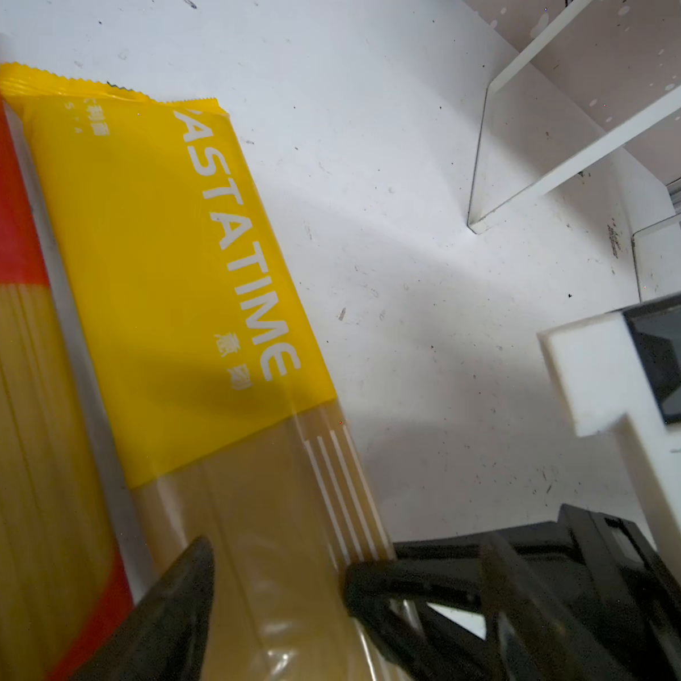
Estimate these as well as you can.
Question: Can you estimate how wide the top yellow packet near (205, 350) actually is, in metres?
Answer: 0.078 metres

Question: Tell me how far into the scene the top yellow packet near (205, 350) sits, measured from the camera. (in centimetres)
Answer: 14.4 centimetres

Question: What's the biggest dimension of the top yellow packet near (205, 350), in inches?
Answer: 5.9 inches

